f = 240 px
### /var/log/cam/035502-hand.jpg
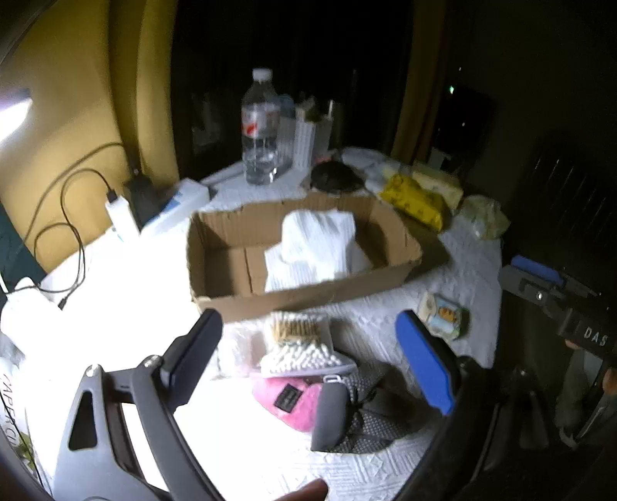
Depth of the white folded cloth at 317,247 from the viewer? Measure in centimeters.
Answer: 28.3
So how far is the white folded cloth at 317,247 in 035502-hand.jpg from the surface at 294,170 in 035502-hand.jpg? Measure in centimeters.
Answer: 28.3
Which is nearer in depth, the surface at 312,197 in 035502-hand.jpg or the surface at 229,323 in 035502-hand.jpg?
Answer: surface at 229,323 in 035502-hand.jpg
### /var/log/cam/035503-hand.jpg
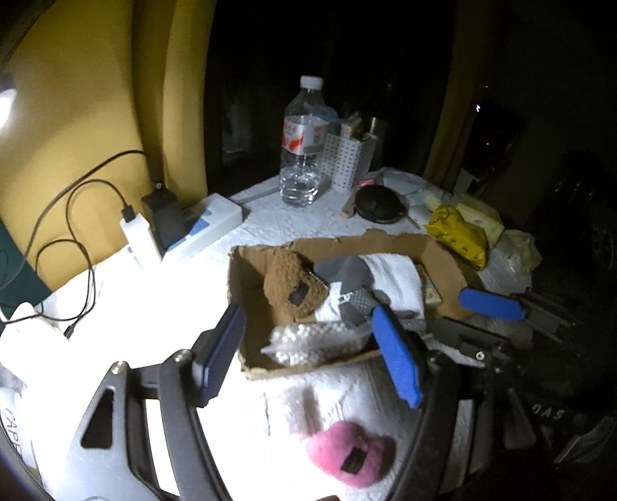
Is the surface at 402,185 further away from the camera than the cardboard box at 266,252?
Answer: yes
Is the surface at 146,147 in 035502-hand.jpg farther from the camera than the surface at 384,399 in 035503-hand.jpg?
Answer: yes
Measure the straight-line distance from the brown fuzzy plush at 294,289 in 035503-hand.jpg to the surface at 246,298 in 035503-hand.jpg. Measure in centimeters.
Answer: 6.4
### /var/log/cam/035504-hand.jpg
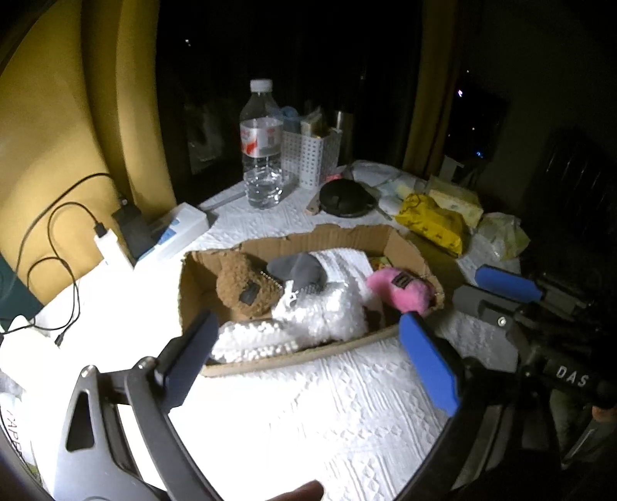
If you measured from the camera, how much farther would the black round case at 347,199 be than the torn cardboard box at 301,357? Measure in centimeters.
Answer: 20.2
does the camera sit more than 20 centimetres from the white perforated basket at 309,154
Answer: yes
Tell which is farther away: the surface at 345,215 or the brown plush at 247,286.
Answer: surface at 345,215
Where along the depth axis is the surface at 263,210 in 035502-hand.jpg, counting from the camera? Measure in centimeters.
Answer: 29.5
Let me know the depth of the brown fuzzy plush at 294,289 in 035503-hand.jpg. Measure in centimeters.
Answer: 23.3
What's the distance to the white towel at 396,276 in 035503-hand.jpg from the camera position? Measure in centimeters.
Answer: 26.6
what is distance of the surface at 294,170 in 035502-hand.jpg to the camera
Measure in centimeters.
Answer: 50.4
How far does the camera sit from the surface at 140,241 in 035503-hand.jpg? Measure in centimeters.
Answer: 21.7
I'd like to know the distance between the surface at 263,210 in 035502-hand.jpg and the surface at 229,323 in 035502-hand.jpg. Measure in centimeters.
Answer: 14.5
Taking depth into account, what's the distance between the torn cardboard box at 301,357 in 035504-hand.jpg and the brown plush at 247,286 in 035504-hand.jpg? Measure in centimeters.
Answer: 9.4
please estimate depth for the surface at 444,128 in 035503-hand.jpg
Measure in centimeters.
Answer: 63.2
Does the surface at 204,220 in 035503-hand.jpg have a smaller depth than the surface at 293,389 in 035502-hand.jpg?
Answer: no
